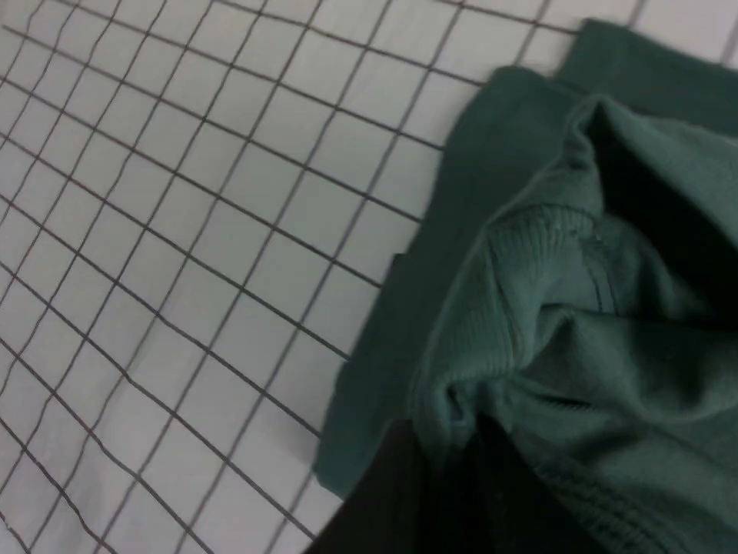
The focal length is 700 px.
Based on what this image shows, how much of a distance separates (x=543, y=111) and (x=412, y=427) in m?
0.23

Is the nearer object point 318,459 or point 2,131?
point 318,459

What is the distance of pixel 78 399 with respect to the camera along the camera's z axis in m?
0.41

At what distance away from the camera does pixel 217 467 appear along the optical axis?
345 mm

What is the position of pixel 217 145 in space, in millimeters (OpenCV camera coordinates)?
(-90, -78, 428)

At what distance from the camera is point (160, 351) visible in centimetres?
39.1

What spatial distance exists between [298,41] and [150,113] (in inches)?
4.57

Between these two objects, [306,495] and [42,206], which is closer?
[306,495]

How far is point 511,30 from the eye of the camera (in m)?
0.35

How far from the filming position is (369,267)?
0.34 m

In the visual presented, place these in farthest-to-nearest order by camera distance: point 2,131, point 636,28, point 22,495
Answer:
point 2,131 > point 22,495 > point 636,28

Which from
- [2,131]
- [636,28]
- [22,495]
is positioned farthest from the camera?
[2,131]

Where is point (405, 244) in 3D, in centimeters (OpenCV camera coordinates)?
(1.8, -1.6, 33.7)

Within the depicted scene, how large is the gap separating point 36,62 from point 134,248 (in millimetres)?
224

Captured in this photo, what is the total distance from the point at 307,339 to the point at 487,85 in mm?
151

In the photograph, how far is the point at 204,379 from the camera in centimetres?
36.9

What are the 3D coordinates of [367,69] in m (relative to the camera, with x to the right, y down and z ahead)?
(-0.001, -0.114, 0.389)

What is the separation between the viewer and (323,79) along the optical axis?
0.40 meters

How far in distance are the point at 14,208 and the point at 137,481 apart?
24.4 centimetres

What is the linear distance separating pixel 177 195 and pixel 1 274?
0.493 feet

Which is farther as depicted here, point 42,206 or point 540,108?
point 42,206

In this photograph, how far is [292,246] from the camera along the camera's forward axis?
1.218 feet

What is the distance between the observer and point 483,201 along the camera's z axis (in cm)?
31.4
